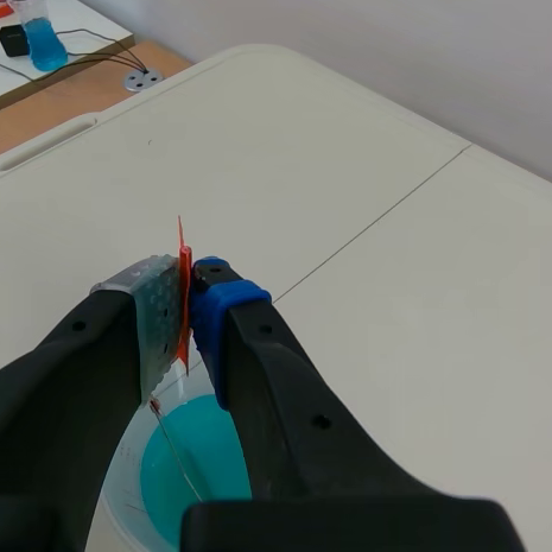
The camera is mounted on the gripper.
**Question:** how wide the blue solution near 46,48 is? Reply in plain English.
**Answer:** I'd put it at 5.9 centimeters.

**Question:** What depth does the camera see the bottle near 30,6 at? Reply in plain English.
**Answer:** Depth: 81.1 centimeters.

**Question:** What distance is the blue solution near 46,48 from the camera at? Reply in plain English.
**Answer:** 87.6 centimeters from the camera.

